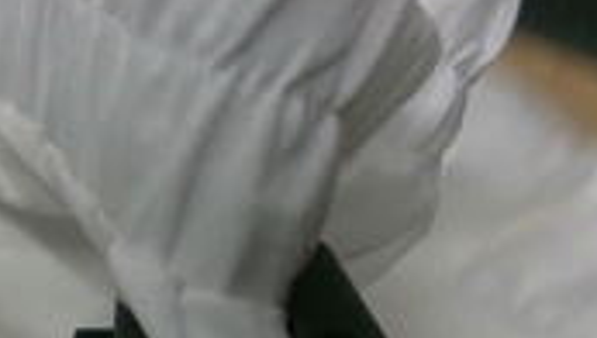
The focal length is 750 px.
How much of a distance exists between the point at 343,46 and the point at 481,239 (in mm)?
223

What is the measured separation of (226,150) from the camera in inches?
3.11

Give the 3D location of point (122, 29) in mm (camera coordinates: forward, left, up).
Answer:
(80, 19, 15)

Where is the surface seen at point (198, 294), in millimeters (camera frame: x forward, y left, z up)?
(79, 11, -13)

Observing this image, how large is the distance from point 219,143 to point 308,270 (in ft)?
0.087

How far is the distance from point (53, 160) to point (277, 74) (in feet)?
0.094

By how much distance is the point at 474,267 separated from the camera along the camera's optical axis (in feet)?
0.926

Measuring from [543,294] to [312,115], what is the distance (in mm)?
216

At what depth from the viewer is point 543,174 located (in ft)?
1.066

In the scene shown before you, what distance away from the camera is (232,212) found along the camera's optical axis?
8.0 cm

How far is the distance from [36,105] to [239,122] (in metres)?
0.026

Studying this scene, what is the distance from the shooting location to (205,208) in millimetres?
80

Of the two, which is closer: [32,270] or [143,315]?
[143,315]

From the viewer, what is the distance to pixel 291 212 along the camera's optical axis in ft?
0.268

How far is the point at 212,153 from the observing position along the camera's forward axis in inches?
3.12

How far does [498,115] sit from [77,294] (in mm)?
268

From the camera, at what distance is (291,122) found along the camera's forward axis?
8.0 centimetres

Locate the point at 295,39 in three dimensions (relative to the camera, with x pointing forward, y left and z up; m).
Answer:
(0.079, 0.001, 0.013)

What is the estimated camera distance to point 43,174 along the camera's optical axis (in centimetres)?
8.8
